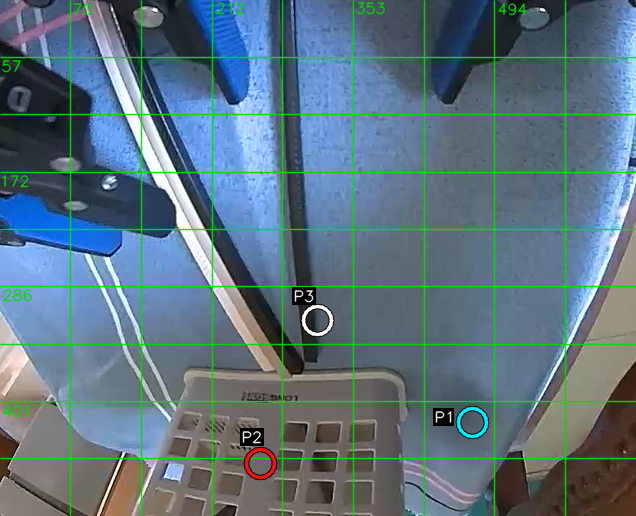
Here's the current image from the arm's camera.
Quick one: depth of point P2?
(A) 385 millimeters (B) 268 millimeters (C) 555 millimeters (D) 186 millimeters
D
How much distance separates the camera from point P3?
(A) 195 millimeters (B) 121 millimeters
A
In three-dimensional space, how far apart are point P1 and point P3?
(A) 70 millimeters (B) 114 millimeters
B
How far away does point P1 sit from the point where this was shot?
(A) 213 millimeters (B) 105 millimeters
A
